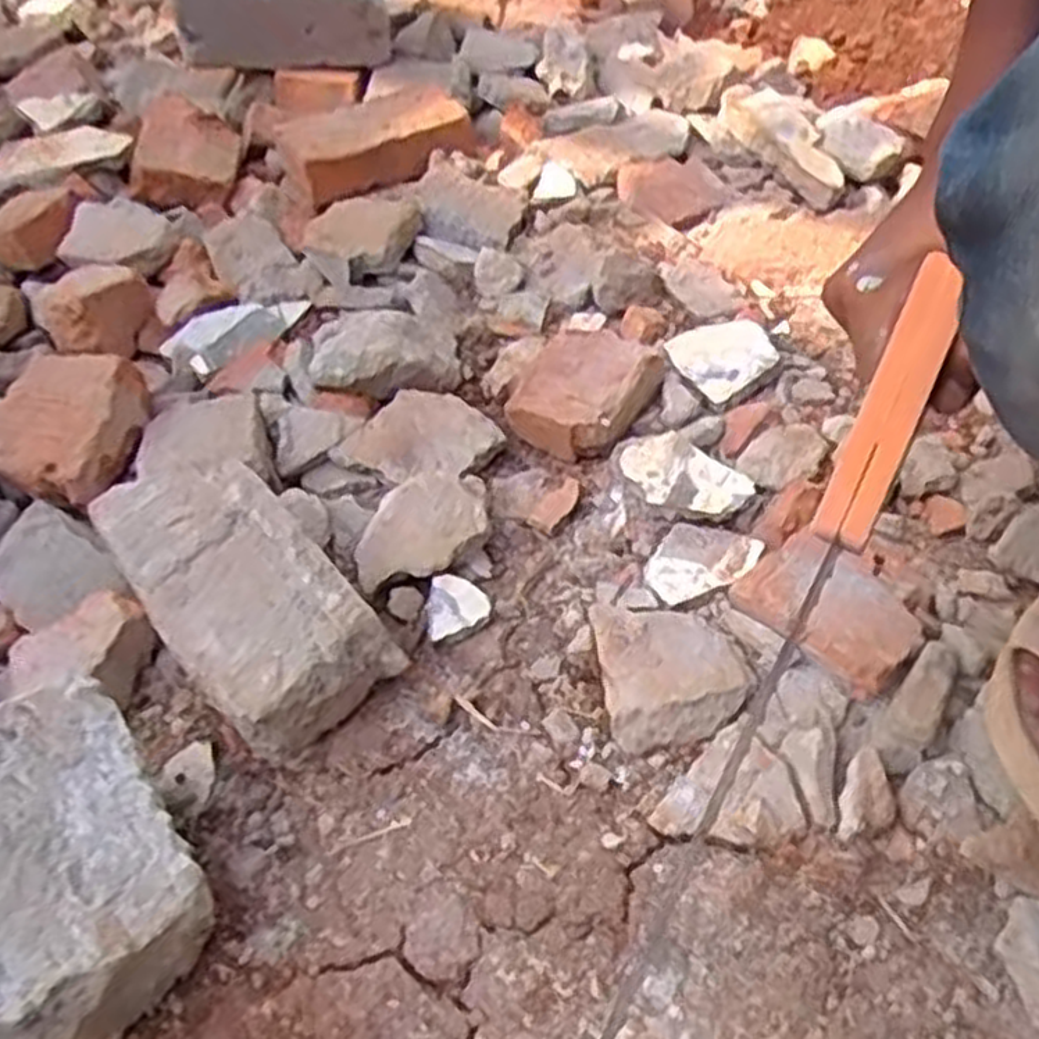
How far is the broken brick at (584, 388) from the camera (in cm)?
71.9
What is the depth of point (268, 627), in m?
0.533
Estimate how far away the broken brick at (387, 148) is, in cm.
89.3
